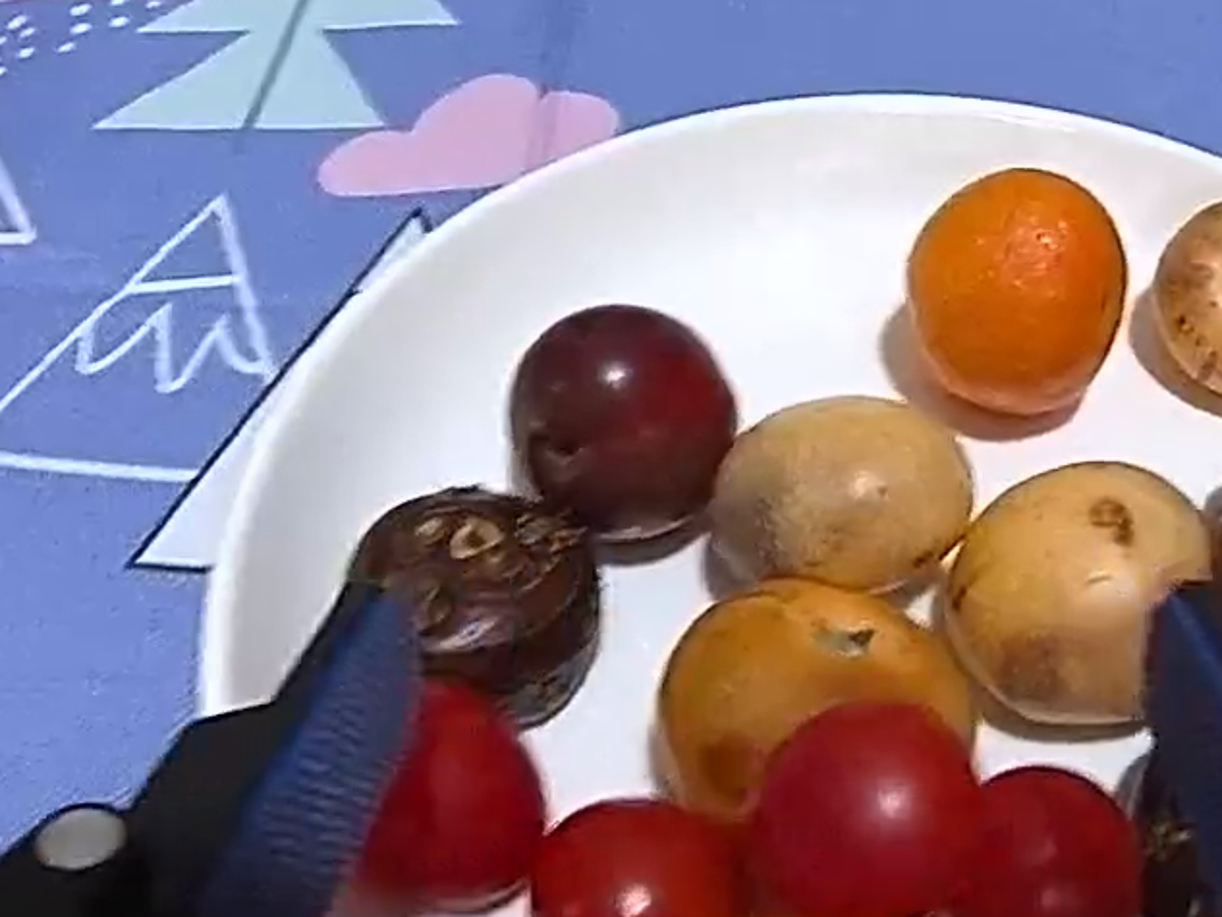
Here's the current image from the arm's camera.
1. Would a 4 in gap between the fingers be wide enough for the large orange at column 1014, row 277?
Yes.
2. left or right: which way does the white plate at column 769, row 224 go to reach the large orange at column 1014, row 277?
right
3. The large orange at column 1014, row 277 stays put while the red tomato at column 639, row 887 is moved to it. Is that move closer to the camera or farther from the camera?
farther
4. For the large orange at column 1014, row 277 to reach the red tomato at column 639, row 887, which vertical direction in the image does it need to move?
down
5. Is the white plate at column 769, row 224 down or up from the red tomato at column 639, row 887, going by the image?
up
